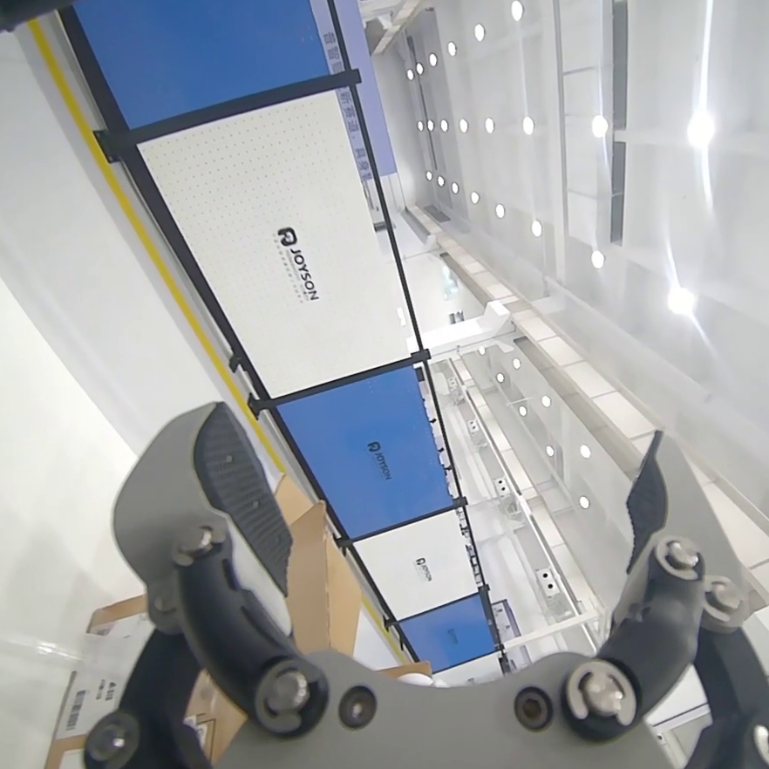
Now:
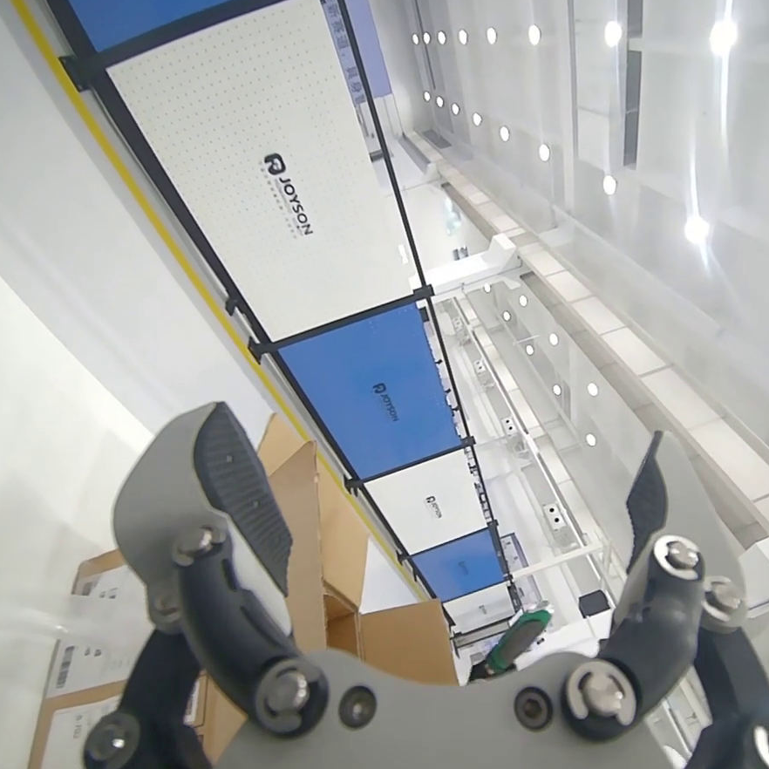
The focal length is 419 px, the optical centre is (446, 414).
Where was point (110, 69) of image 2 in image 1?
[140, 145]
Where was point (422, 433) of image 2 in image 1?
[414, 493]
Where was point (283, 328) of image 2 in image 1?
[283, 385]
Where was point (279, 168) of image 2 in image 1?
[291, 240]
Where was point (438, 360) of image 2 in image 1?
[432, 419]
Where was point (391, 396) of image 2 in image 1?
[384, 454]
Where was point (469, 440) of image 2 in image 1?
[461, 501]
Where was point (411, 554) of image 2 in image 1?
[399, 619]
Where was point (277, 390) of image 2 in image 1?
[273, 446]
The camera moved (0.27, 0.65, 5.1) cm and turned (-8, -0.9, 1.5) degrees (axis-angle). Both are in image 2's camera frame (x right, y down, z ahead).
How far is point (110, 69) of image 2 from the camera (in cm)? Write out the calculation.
Match in image 1: (140, 145)
Lens distortion: too large to triangulate
Estimated depth ≈ 161.5 cm
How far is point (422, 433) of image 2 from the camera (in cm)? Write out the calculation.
Match in image 1: (414, 493)
Lens distortion: small
Corrected for the turn = (414, 493) rotated by (8, 0.9, -1.5) degrees = (422, 434)
Parallax in y = 434 - 433 = 1 px, too small to triangulate
Estimated depth ≈ 345.0 cm
